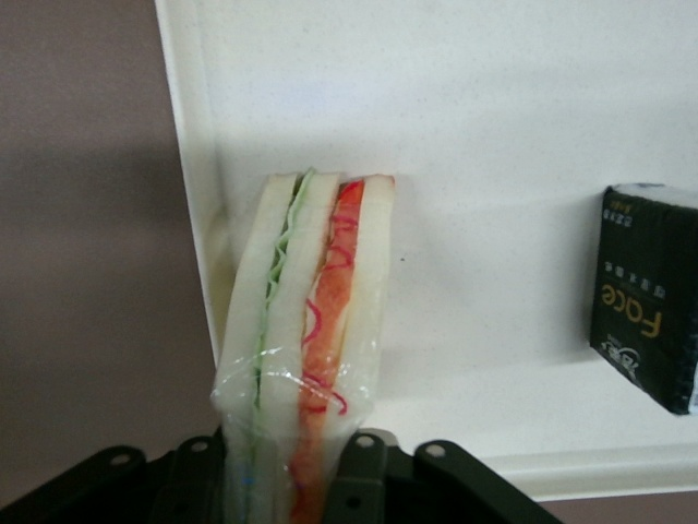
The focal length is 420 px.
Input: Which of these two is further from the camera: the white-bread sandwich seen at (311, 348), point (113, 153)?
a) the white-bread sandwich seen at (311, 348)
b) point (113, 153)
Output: b
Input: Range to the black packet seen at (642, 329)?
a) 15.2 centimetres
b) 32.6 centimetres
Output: a
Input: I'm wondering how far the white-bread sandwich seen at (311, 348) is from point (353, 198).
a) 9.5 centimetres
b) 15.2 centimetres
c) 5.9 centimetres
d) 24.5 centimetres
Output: c
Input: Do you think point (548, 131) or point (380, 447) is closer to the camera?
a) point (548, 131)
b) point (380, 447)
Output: b
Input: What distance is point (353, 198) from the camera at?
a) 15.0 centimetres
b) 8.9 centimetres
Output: a
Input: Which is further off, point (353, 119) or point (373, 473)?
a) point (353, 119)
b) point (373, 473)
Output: a
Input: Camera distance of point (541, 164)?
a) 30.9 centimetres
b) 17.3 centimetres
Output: b
